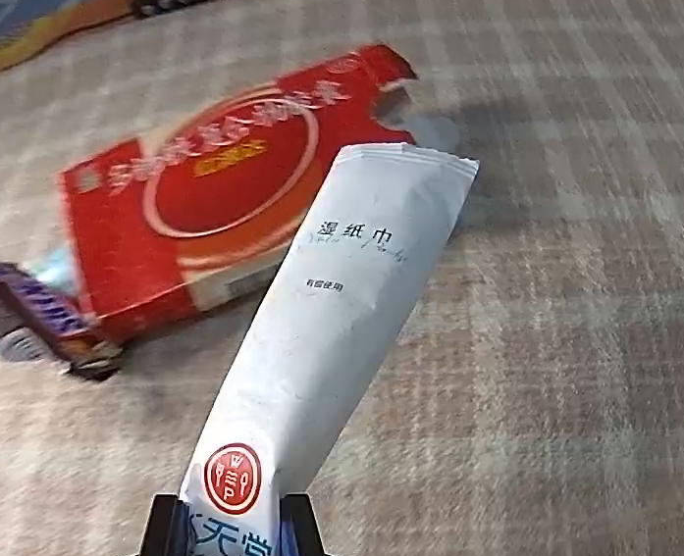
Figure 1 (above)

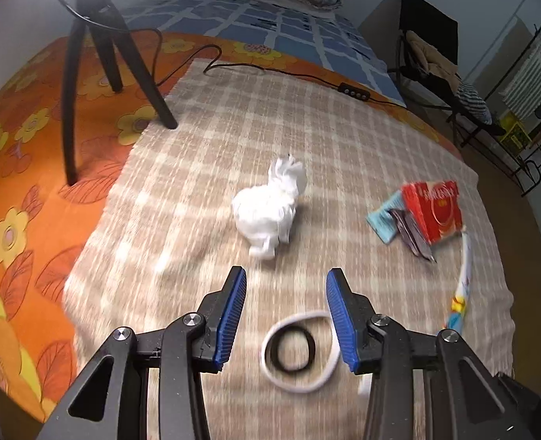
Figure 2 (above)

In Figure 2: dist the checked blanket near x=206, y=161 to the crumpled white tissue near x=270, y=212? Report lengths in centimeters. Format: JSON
{"estimate_cm": 9.0}
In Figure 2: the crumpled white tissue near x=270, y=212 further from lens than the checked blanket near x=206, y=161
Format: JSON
{"estimate": false}
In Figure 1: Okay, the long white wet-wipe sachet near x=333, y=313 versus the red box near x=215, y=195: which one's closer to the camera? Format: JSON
{"estimate": "long white wet-wipe sachet"}
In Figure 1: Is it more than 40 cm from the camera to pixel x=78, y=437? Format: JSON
{"estimate": false}
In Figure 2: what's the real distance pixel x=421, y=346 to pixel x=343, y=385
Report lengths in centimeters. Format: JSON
{"estimate_cm": 13.3}
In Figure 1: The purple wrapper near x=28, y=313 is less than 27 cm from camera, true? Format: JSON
{"estimate": true}
